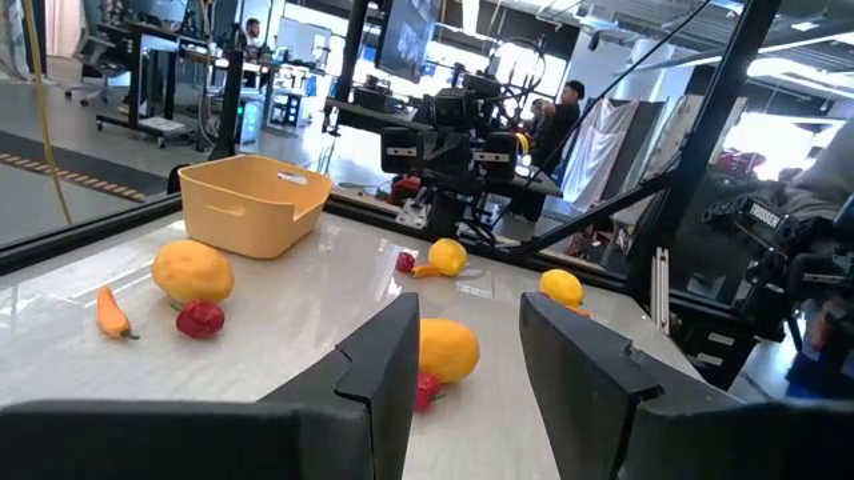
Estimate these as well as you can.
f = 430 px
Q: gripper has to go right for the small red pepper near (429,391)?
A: nope
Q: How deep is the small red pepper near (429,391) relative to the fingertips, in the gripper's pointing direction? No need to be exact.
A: 20 centimetres
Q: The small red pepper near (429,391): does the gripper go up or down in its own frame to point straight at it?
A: down
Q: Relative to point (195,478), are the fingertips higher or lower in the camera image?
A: higher
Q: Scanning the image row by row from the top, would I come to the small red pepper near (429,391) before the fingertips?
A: nope
